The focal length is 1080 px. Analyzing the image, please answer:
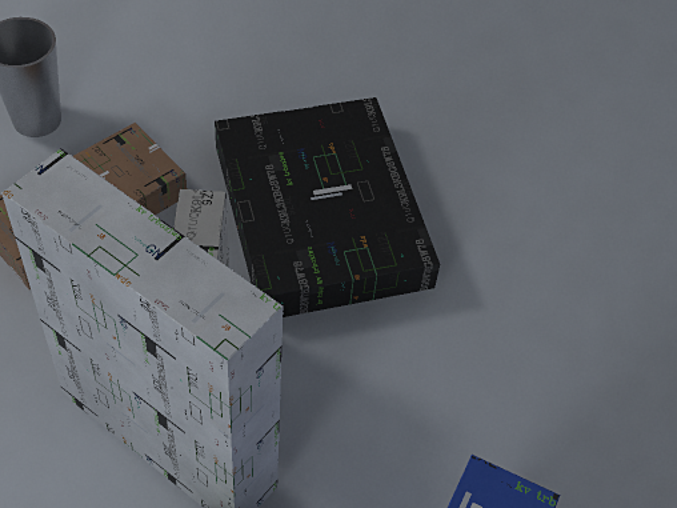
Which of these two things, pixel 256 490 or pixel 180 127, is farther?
pixel 180 127

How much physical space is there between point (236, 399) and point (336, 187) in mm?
381

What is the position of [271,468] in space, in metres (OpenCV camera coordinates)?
(-0.053, 0.171, 0.866)

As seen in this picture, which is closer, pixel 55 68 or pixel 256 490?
pixel 256 490

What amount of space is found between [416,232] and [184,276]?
1.228 ft

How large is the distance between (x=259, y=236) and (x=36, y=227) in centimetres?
31.3

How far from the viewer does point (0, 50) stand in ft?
3.53

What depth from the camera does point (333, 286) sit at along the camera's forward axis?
988mm

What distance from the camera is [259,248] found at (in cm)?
100.3

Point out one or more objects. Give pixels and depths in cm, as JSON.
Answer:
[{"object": "cup", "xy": [27, 82], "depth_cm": 104.6}, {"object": "box", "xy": [324, 207], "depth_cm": 103.6}]

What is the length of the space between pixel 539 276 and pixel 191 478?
39.7 cm

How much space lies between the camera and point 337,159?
1.07 m

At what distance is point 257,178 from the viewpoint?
1.05 metres

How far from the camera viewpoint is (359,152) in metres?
1.08

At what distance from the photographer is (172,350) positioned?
27.90 inches

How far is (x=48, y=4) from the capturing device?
4.053ft

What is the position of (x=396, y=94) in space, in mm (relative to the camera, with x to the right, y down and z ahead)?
(64, -176, 1187)
